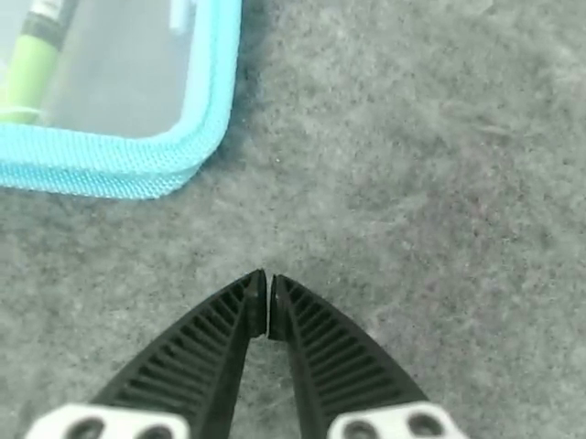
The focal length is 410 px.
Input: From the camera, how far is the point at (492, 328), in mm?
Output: Somewhere near 146 millimeters.
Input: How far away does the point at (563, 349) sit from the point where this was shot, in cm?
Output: Its depth is about 14.9 centimeters.
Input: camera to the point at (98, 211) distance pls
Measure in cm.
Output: Depth: 13.1 centimeters.
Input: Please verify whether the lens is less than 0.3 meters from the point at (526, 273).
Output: yes
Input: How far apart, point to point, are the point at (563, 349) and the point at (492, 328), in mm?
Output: It comes to 29 millimeters.
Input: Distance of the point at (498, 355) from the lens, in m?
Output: 0.145 meters, roughly.
